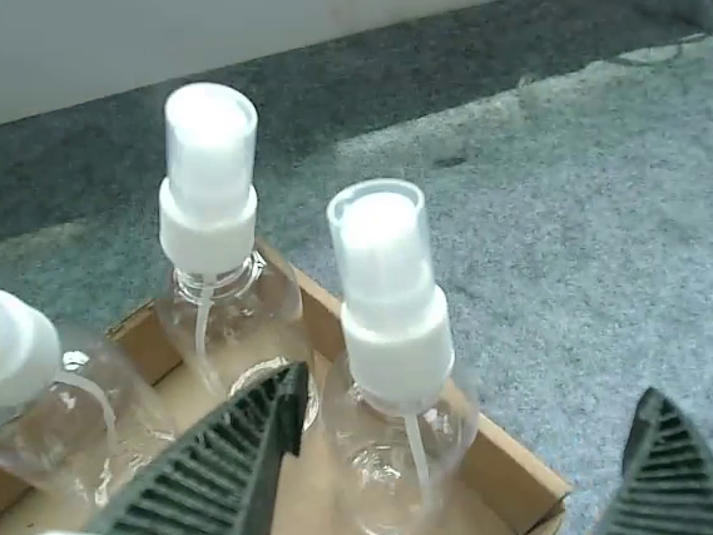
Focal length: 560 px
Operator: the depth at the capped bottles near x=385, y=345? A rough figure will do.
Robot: Approximately 0.11 metres.
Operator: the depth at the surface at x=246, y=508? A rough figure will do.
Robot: Approximately 0.09 metres.
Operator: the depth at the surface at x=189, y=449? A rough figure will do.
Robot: Approximately 0.09 metres.
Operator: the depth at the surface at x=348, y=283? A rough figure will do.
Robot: Approximately 0.11 metres.
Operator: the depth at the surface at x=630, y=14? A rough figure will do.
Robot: Approximately 0.39 metres.
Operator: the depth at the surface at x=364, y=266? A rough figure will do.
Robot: Approximately 0.10 metres.
